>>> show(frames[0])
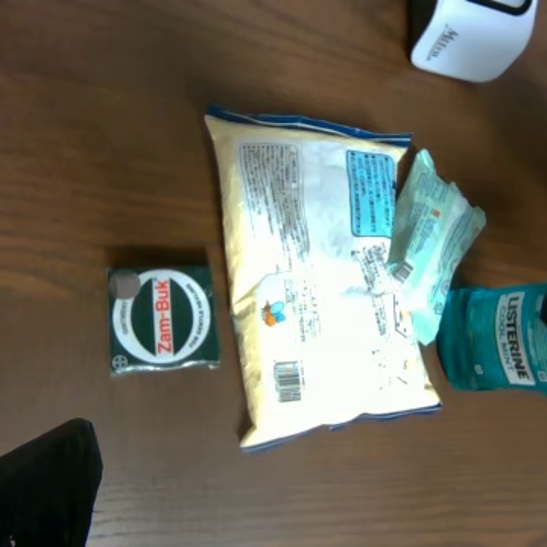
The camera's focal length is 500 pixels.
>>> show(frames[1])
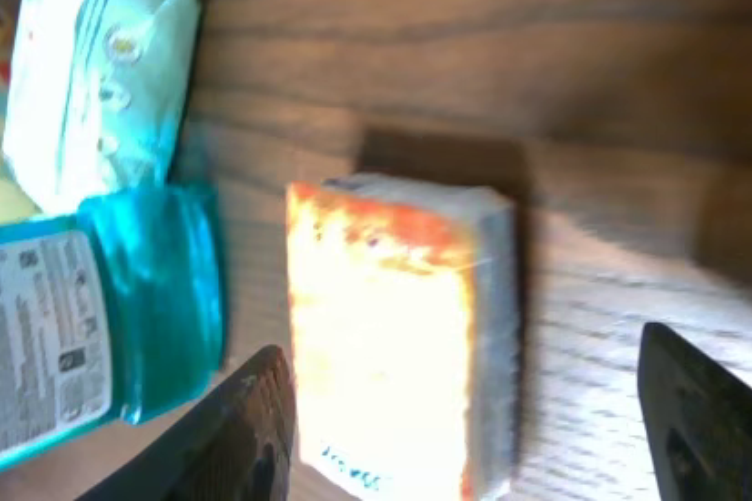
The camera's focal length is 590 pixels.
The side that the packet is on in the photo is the left.
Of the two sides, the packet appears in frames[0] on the right.
